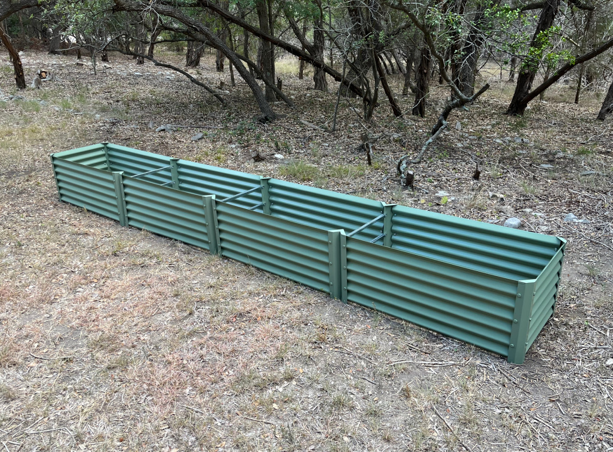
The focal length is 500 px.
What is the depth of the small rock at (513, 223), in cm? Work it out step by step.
Endpoints: (504, 221), (521, 224)
Actual size ~ 23.1 cm
Size in pixels = sqrt((521 - 504)**2 + (224 - 221)**2) = 17 px
Depth = focal length * actual size / size in pixels = 500 * 23.1 / 17 = 679.4 cm
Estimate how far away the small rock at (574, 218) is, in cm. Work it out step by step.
Endpoints: (563, 218), (590, 221)
Actual size ~ 36.2 cm
Size in pixels = sqrt((590 - 563)**2 + (221 - 218)**2) = 27 px
Depth = focal length * actual size / size in pixels = 500 * 36.2 / 27 = 670.4 cm
